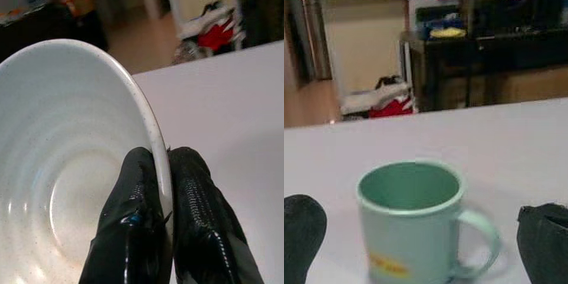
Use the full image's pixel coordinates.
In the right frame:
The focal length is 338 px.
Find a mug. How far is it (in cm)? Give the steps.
Location: (414, 223)
Edge pixels: (363, 236), (481, 213)
Size in pixels = √((481 − 363)² + (236 − 213)²) = 120 px
True size ≈ 8.8 cm
Distance from the camera = focal length × true size / size in pixels = 338 × 8.8 / 120 = 24.8 cm
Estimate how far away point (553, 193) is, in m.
0.383
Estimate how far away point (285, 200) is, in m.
0.091
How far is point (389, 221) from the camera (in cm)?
23.0
